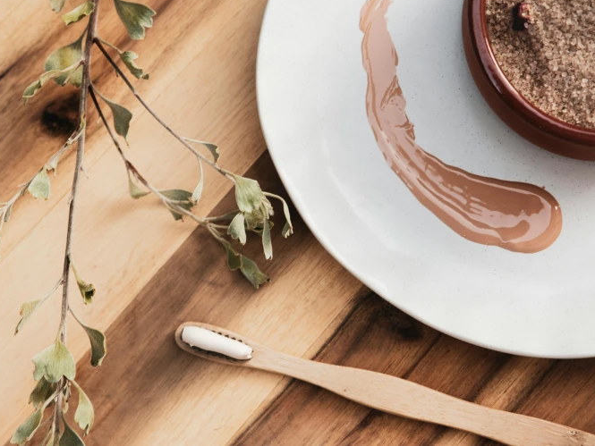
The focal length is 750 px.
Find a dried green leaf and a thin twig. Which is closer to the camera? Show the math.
Dried green leaf: at (46, 78), depth ≈ 25.9 cm
Thin twig: at (157, 117), depth ≈ 29.5 cm
Depths: 25.9 < 29.5
Answer: dried green leaf
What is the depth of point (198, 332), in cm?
30.5
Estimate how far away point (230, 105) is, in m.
0.31
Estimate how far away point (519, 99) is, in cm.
27.3
